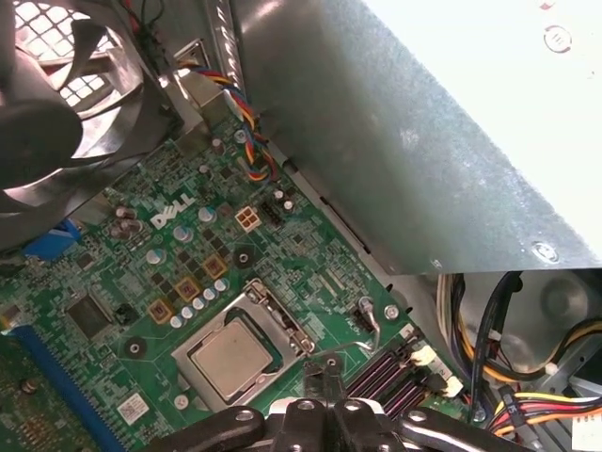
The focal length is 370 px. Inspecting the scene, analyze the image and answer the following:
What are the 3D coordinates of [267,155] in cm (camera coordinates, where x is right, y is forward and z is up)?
(-1.9, 21.3, 4.3)

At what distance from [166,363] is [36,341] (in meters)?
0.069

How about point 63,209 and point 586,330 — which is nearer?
point 63,209

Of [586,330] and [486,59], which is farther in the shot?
[586,330]

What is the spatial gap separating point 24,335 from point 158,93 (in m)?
0.148

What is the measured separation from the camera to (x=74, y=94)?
0.155 m

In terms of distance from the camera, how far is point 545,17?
78 mm

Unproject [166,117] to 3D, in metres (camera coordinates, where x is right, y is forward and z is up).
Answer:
(-0.055, 0.151, 0.046)

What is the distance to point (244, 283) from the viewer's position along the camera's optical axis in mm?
207

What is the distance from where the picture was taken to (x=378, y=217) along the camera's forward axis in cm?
17.0

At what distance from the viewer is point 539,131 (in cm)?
7.5

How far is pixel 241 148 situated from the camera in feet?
0.718

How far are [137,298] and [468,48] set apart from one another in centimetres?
19.3

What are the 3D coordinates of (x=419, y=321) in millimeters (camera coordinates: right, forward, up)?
(71, 221, -54)

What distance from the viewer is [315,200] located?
0.739 feet

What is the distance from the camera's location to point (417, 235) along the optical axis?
0.475ft

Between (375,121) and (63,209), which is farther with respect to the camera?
(63,209)

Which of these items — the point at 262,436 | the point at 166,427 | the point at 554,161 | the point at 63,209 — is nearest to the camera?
the point at 554,161

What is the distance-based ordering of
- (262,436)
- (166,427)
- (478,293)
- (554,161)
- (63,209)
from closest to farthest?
(554,161) → (262,436) → (63,209) → (166,427) → (478,293)

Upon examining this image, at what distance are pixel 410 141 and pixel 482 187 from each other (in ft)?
0.077

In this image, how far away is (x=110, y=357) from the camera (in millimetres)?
199

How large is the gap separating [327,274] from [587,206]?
0.484 feet

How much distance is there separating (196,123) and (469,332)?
19.3cm
